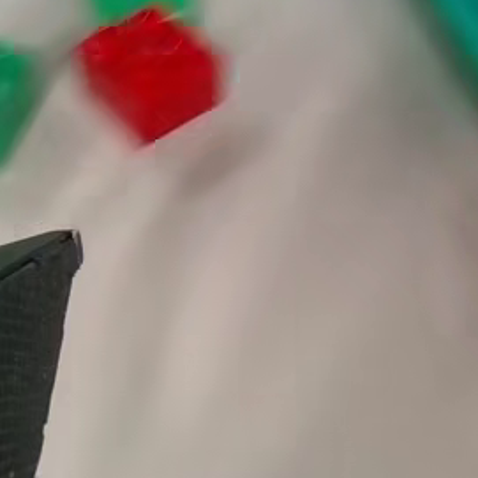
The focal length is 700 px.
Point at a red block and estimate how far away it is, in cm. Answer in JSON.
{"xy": [149, 67], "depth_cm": 19.7}
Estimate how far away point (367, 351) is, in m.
0.171
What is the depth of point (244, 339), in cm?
17.2
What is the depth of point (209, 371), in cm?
16.7
